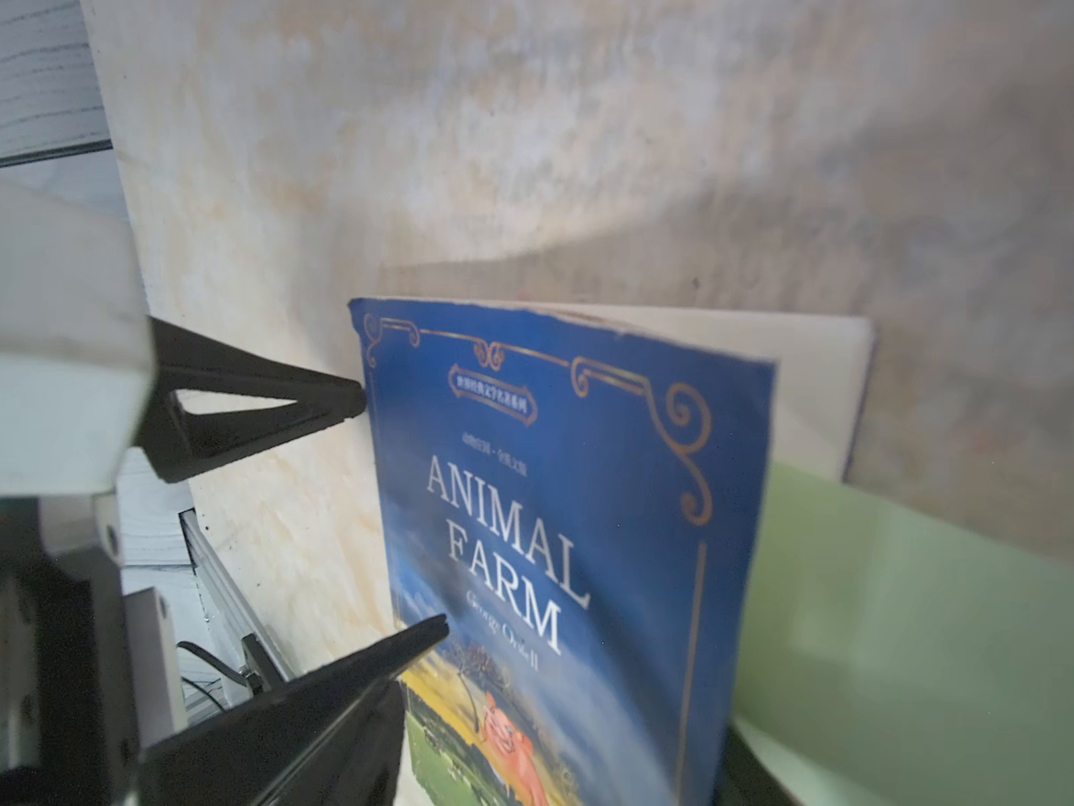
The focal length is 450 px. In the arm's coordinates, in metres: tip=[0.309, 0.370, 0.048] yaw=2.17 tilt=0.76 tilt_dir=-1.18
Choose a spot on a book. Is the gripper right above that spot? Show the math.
Book: pixel (605, 616)
Spot straight below the gripper: (585, 631)
Gap right in the image: about 0.006 m
Gap up in the image: about 0.007 m
Image right, in the arm's axes = (cos(yaw), sin(yaw)) = (cos(2.17), sin(2.17)) = (-0.564, 0.826)
Image up, in the arm's axes = (-sin(yaw), cos(yaw)) = (-0.826, -0.564)
Move = gap right * image right + gap up * image up = 0.006 * (-0.564, 0.826) + 0.007 * (-0.826, -0.564) = (-0.009, 0.001) m
New position = tip + move = (0.309, 0.370) + (-0.009, 0.001) = (0.300, 0.371) m
Distance to move = sqrt((-0.009)^2 + 0.001^2) = 0.009 m
Lined up (within 0.02 m)? 0.009 < 0.02, so yes
